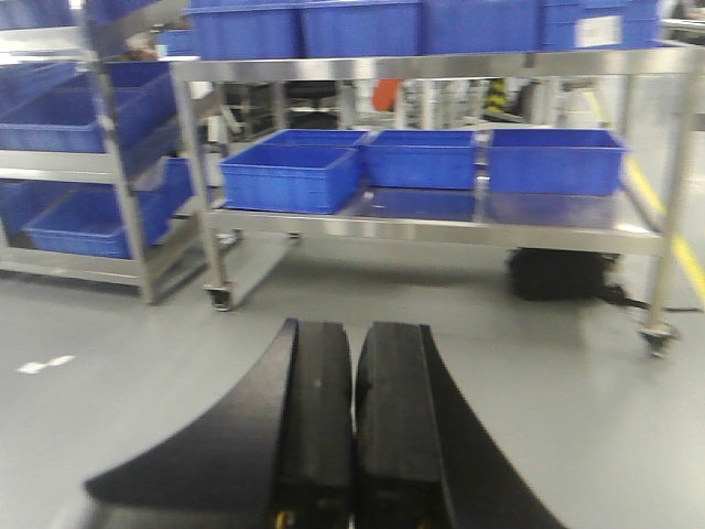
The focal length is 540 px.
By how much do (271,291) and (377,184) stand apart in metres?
0.620

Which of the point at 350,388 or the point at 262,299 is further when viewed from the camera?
the point at 262,299

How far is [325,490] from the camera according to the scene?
0.075 metres

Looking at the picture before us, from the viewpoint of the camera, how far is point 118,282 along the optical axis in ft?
7.411

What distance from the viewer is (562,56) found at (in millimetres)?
1387

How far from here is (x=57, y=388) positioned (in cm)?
168.0

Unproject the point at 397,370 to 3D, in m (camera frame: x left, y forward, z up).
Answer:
(-0.010, 0.097, -0.024)

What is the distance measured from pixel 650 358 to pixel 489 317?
49.5 cm

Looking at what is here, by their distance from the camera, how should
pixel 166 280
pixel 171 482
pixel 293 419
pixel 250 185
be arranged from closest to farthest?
pixel 171 482 → pixel 293 419 → pixel 250 185 → pixel 166 280

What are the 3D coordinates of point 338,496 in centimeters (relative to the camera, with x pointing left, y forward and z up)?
(0.0, 7.6, -3.6)

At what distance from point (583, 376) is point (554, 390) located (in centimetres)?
13.0

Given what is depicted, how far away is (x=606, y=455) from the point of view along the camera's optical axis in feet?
4.368

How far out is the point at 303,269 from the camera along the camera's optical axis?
2359 mm

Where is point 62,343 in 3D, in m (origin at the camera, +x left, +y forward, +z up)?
(0.977, 1.898, -0.364)

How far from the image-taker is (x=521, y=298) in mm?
2023

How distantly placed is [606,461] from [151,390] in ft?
4.160

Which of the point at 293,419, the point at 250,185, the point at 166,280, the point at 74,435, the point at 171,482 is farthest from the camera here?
the point at 166,280

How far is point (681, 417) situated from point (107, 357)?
1728 millimetres

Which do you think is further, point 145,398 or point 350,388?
point 145,398

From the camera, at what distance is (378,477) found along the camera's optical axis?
0.243 ft

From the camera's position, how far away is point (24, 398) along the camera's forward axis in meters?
1.635

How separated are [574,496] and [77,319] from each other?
5.762 feet

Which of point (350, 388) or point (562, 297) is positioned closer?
point (350, 388)
